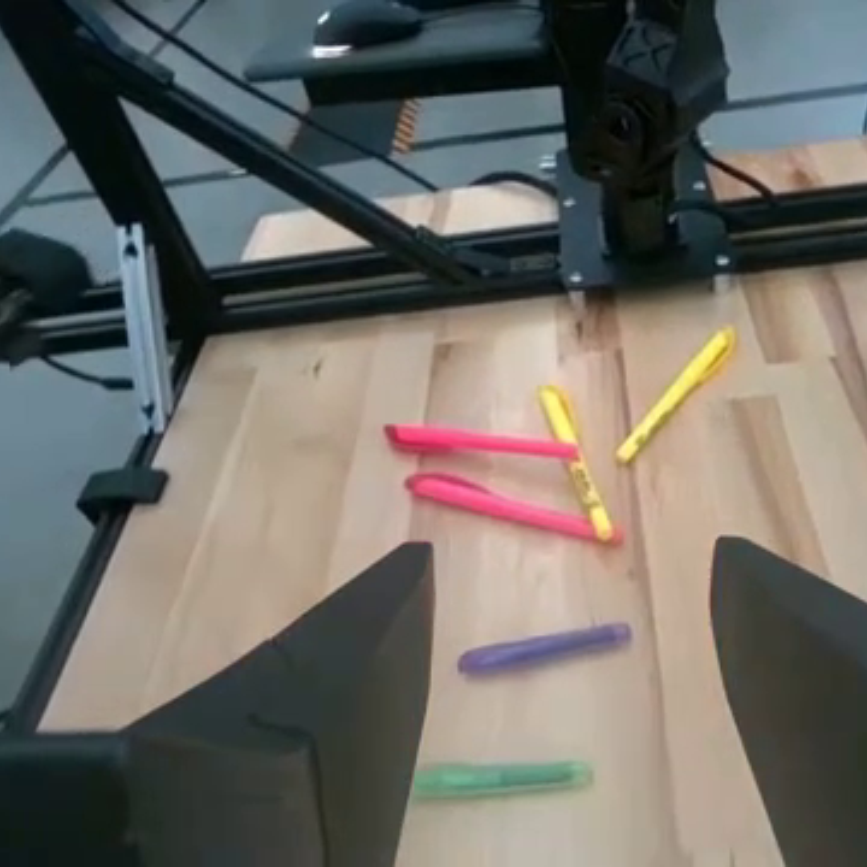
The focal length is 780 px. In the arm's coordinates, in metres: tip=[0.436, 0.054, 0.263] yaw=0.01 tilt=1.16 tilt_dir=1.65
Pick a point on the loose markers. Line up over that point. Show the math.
Loose markers: at (586, 490)
Where the gripper would land: below the picture
Error right in the picture ≈ -0.005 m
Error up in the picture ≈ 0.240 m
Picture right, in the arm's axes = (cos(yaw), sin(yaw)) = (cos(0.01), sin(0.01)) = (1.000, 0.010)
Picture up, in the arm's axes = (-sin(yaw), cos(yaw)) = (-0.010, 1.000)
Move = error right * picture right + error up * picture up = -0.005 * (1.000, 0.010) + 0.240 * (-0.010, 1.000) = (-0.007, 0.240) m
Goal = tip + move = (0.436, 0.054) + (-0.007, 0.240) = (0.429, 0.294) m
Distance to move = sqrt((-0.007)^2 + 0.240^2) = 0.240 m
Lined up before moving (within 0.02 m)? 0.240 >= 0.02, so no
